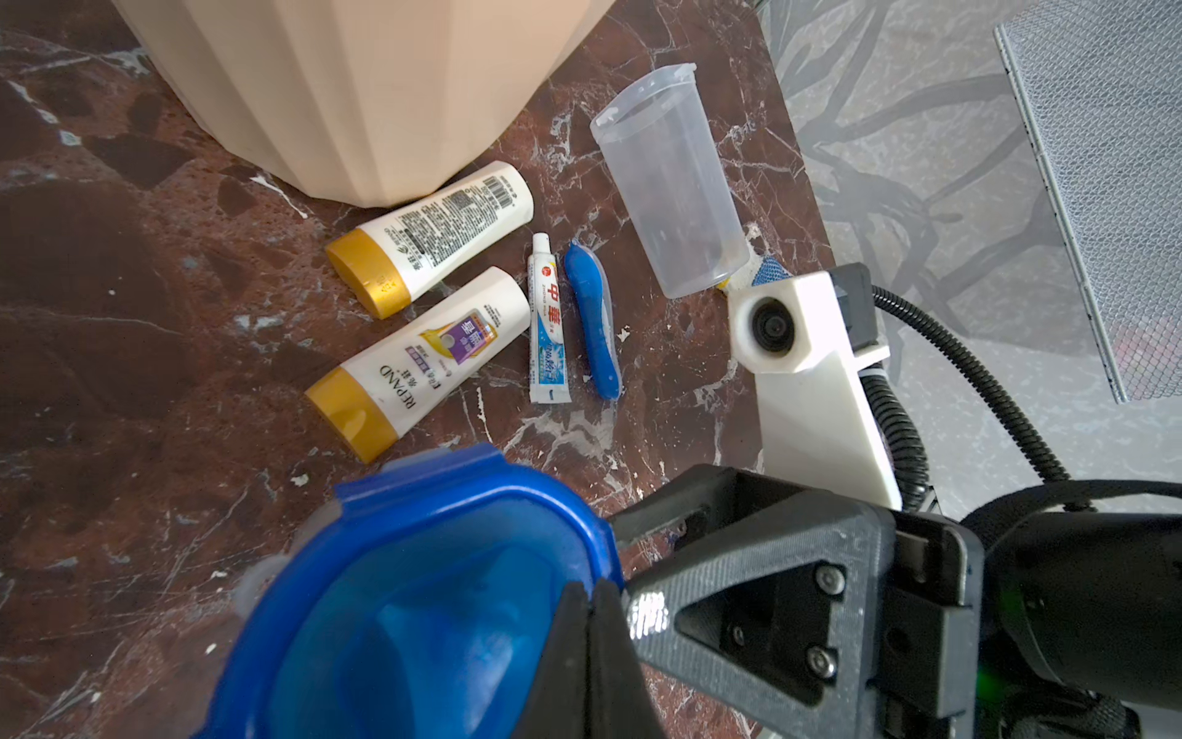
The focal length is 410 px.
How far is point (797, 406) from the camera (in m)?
0.158
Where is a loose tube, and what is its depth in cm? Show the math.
Position in the image: (546, 327)
Edges: (533, 235), (551, 403)
Size in pixels = √((551 - 533)² + (403 - 235)²) = 169 px
True size ≈ 10.6 cm
Distance = focal length × true size / size in pixels = 410 × 10.6 / 169 = 25.7 cm
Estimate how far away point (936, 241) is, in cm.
54.0
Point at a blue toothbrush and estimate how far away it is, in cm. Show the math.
Position in the image: (595, 327)
Edges: (578, 242), (616, 400)
Size in pixels = √((616 - 578)² + (400 - 242)²) = 163 px
True size ≈ 10.8 cm
Distance = focal length × true size / size in pixels = 410 × 10.8 / 163 = 27.2 cm
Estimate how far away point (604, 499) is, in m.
0.285
